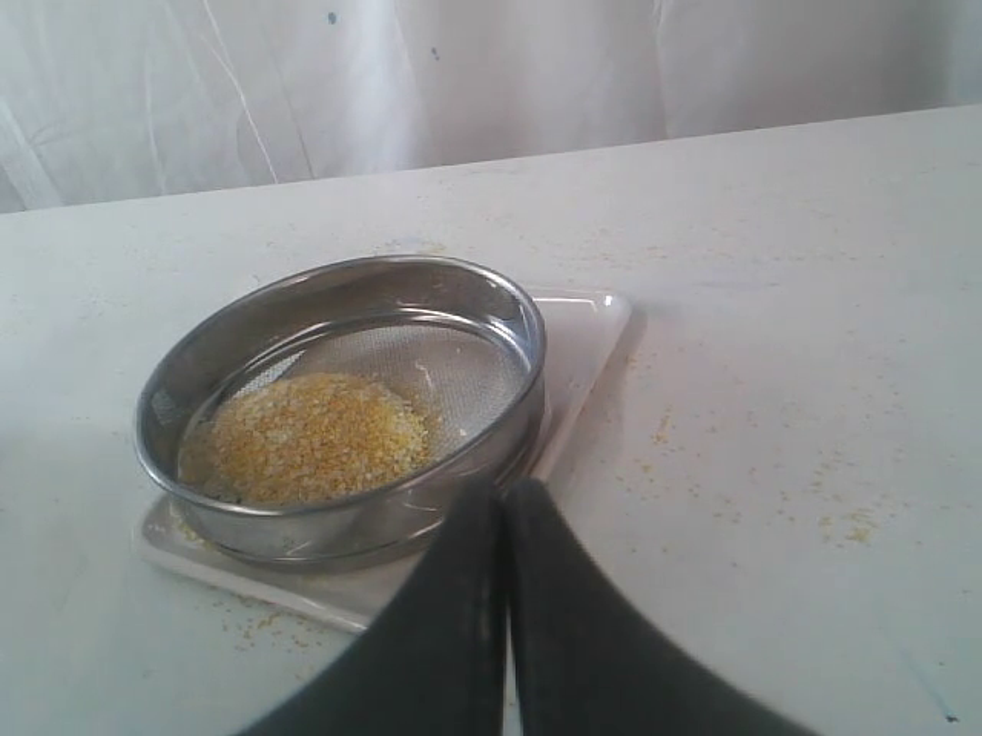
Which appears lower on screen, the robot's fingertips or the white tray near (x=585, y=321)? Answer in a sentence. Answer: The robot's fingertips are lower in the photo.
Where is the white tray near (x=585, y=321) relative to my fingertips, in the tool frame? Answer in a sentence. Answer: Go 6 cm right, 8 cm down and 34 cm forward.
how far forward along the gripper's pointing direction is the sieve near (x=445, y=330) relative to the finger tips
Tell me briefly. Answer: Approximately 34 cm.
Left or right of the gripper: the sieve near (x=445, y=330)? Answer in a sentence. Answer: The answer is left.
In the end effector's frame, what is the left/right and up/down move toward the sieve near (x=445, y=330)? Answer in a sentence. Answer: In the tool frame, pointing the fingers straight at the sieve near (x=445, y=330) calls for a shift of 2 cm left and 9 cm down.
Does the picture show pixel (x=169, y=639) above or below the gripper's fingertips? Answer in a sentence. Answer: In the picture, pixel (x=169, y=639) is below the gripper's fingertips.
